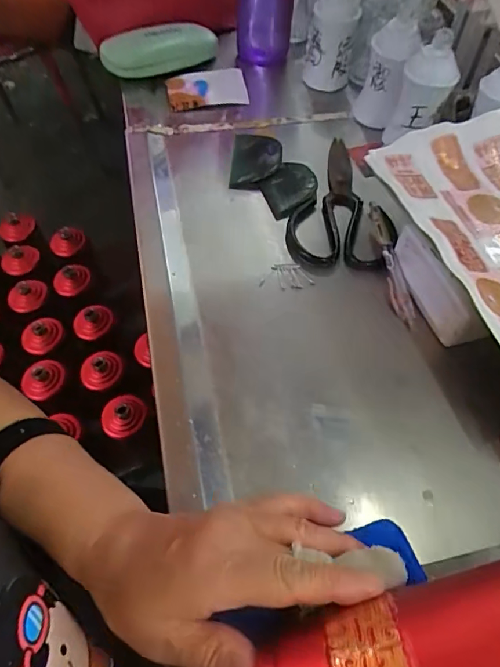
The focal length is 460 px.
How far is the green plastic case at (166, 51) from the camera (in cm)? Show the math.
Endpoints: (100, 60), (217, 40)
Actual size ≈ 14.8 cm
Size in the image = √((217 - 100)² + (60 - 40)²) = 119 px
Depth = focal length × actual size / size in the image = 460 × 14.8 / 119 = 57.2 cm
